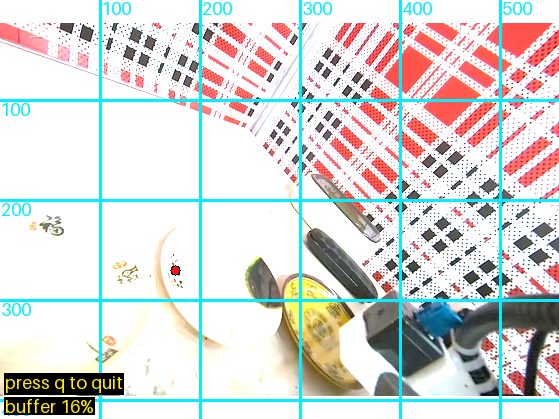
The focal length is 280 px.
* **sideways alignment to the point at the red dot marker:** left by 3 in
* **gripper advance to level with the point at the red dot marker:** 7 in
